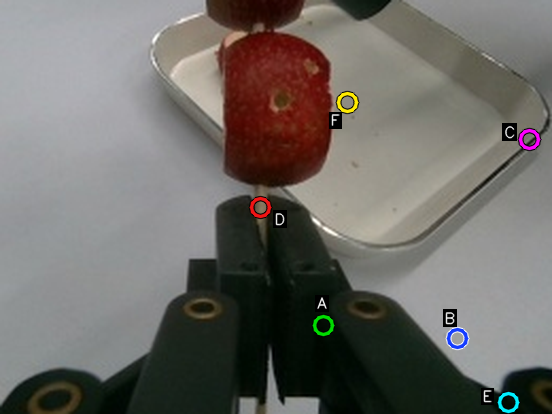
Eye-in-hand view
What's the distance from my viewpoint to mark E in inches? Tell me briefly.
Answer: Roughly 2.4 in from the viewpoint.
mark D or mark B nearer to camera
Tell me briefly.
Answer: That would be mark D.
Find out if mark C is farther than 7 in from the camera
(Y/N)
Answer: Y.
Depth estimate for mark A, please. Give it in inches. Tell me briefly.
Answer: It's about 2.9 in away.
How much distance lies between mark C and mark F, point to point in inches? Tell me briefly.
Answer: Straight line: 3.3 in.
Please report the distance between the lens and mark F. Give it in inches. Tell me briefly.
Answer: Depth: 9.2 in.
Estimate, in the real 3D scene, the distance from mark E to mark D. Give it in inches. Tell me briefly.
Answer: I'd say 2.1 in.
